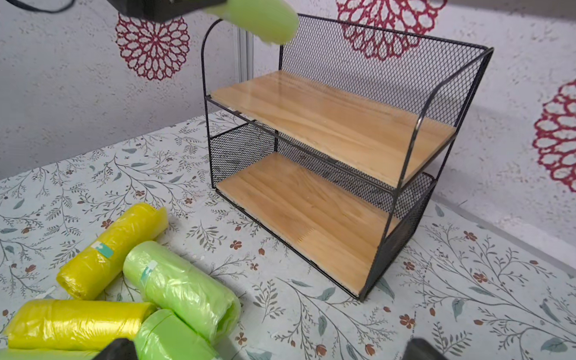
Query: Guess how far pixel column 118, row 113 is from the lens. [millimetres] Just the number.
Result: 672
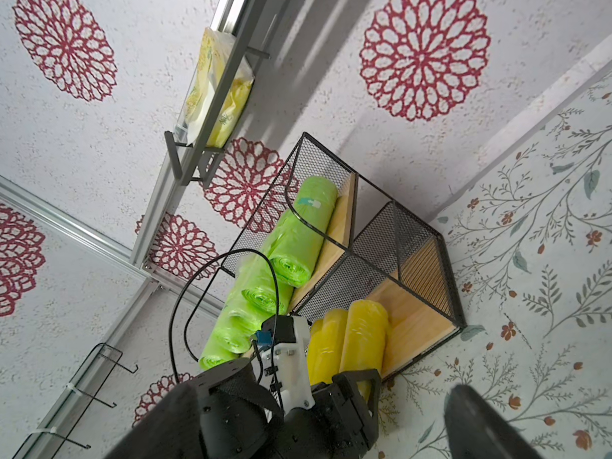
Query: Guess how far pixel column 582, row 170 is from the lens. [millimetres] Just the number.
Result: 331
